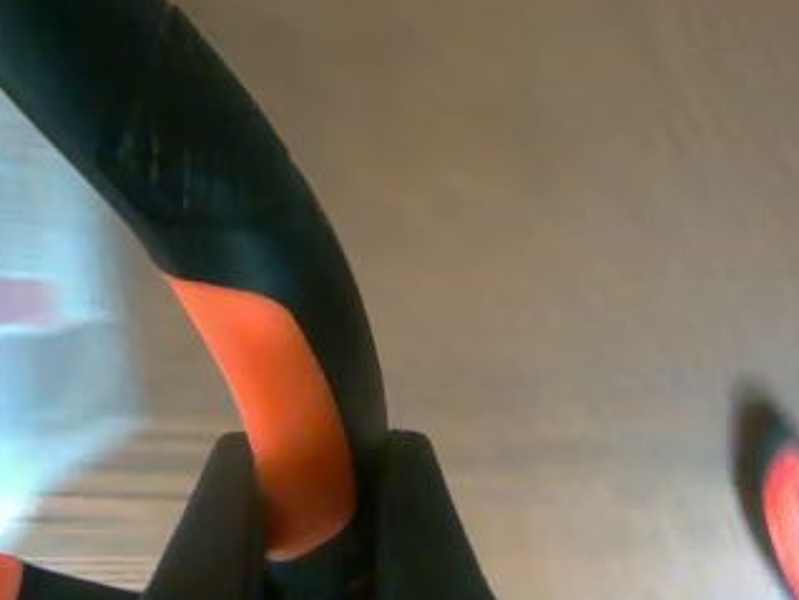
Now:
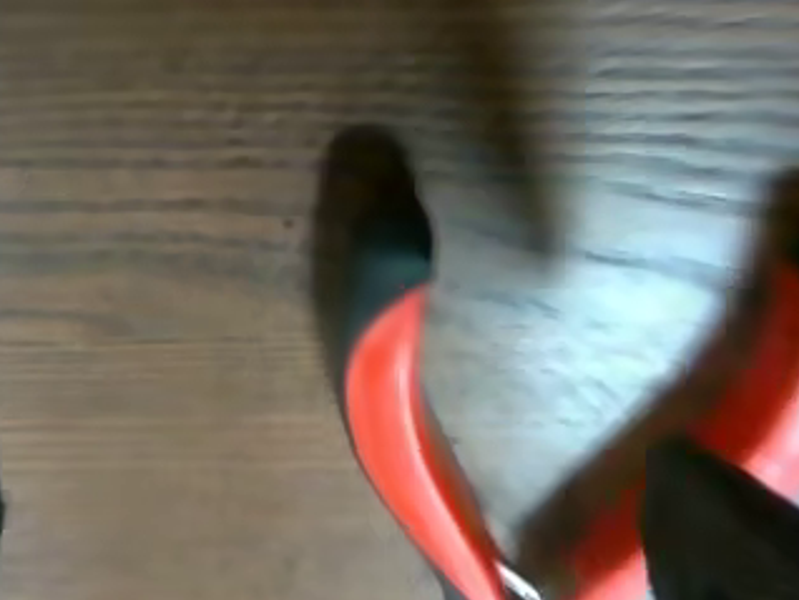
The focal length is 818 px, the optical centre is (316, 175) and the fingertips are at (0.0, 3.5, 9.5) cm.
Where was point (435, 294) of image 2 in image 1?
out of view
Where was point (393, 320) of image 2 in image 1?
[788, 474]
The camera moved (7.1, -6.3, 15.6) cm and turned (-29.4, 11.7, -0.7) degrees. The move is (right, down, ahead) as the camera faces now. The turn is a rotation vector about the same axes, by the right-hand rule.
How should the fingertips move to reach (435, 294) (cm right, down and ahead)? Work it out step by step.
In image 1: out of view, so can't triangulate
Depth by eye ≈ 11.3 cm
Right of the camera = (x - centre x) * depth / focal length = (435 - 316) * 11.3 / 818 = 1.6 cm
Down from the camera = (y - centre y) * depth / focal length = (294 - 175) * 11.3 / 818 = 1.6 cm
From the fingertips = (right, down, depth) - fingertips = (1.6, 1.6, 11.3) - (0.0, 3.5, 9.5) = (1.6, -1.9, 1.8) cm
Between the fingers? no
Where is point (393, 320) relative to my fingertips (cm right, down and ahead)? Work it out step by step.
In image 1: (788, 474)
Lens distortion: small
Without the rotation = (788, 474) rotated by (29.4, -11.7, 0.7) degrees = (568, 37)
Shift in y = 37 - 320 = -283 px
Pixels from centre = 37 - 175 = -138 px
Depth = (focal length * move down - pixels from centre * move ahead) / shift = (818 * (-6.3) - (-138) * 15.6) / (-283) = (-5153.4 - (-2152.8)) / (-283) = -3000.6 / (-283) = 10.6 cm
Right of the camera = (x - centre x) * depth / focal length = (393 - 316) * 10.6 / 818 = 1.0 cm
Down from the camera = (y - centre y) * depth / focal length = (320 - 175) * 10.6 / 818 = 1.9 cm
From the fingertips = (right, down, depth) - fingertips = (1.0, 1.9, 10.6) - (0.0, 3.5, 9.5) = (1.0, -1.6, 1.1) cm
Between the fingers? no
